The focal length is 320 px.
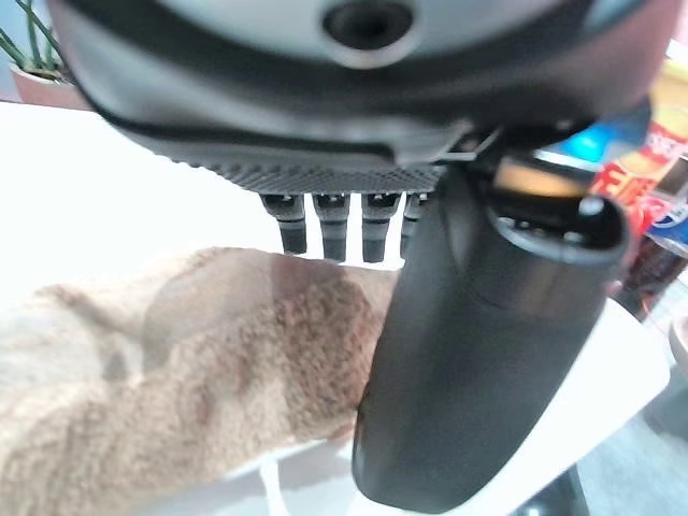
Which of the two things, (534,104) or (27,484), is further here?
(27,484)

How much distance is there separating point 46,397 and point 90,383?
0.01 metres

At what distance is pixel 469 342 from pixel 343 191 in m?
0.05

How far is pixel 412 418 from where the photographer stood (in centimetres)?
7.8

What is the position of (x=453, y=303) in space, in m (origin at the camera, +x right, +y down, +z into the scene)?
(0.017, 0.006, 0.061)

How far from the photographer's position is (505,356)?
0.200 ft

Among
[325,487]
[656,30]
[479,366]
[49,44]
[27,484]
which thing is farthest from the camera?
[49,44]

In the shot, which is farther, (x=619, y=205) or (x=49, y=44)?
(x=49, y=44)

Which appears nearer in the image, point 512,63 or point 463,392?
point 512,63

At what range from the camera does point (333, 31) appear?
40mm

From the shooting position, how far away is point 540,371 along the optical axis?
0.205ft

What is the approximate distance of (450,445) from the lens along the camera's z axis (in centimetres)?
7.8

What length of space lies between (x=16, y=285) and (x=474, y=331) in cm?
23.1

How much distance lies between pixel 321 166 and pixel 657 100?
0.901ft

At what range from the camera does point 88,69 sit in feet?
0.14

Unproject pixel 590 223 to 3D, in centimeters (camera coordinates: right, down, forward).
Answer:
(3.7, -0.8, 5.3)

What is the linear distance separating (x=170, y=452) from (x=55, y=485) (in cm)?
2.9

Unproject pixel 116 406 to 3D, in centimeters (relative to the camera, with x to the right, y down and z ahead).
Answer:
(-7.8, 4.2, 10.4)

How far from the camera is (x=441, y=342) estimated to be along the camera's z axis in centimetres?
6.5

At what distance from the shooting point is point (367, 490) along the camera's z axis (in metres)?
0.10

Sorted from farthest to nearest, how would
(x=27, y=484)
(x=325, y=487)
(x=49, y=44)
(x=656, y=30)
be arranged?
(x=49, y=44)
(x=325, y=487)
(x=27, y=484)
(x=656, y=30)

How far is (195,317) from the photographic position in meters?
0.12

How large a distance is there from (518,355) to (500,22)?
51 mm
